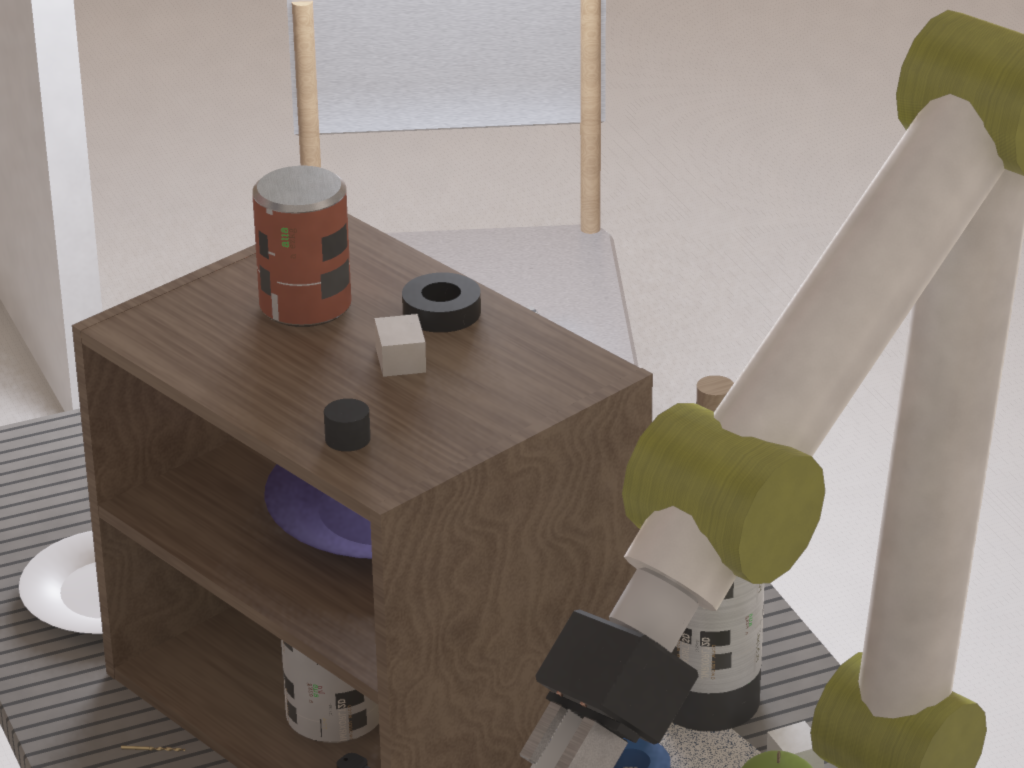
From the camera, how far is the can at (302,245)? Use centimeters.

~246cm.

depth check: the spot at pixel (770,347) beyond the spot at pixel (399,403)? (yes/no)

No.

Measure the straight-line distance from the can at (302,245) to the block at (400,345). Use centimeters.

~12cm.

Is it the spot at pixel (493,281) or the spot at pixel (933,487) that's closer to the camera?

The spot at pixel (933,487).

What distance is the cylinder at (347,425) from the camera at? Use centimeters.

~233cm.

what is distance of the block at (400,345) to the camera
Use centimeters.

~242cm.

